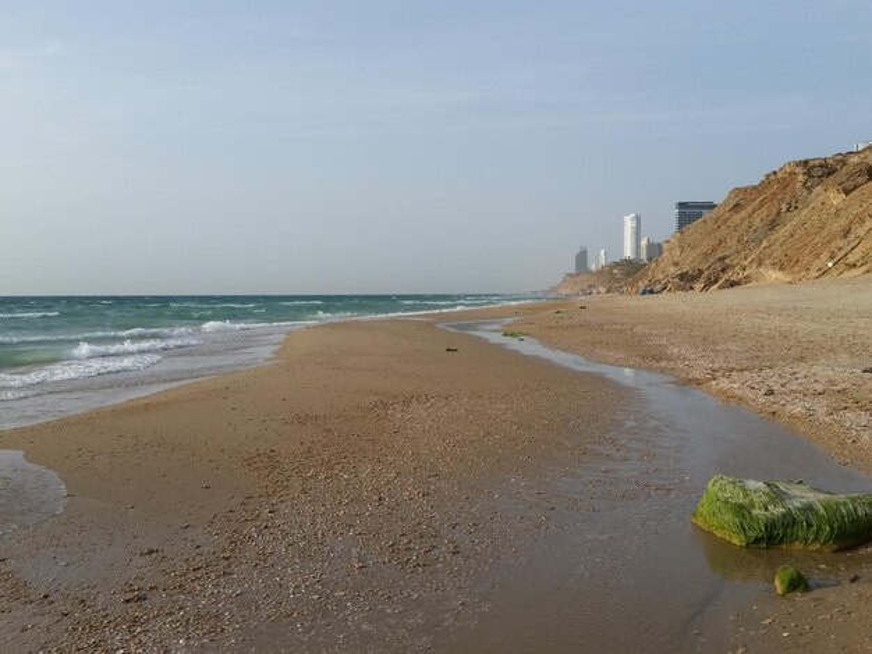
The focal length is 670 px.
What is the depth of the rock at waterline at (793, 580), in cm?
414.1
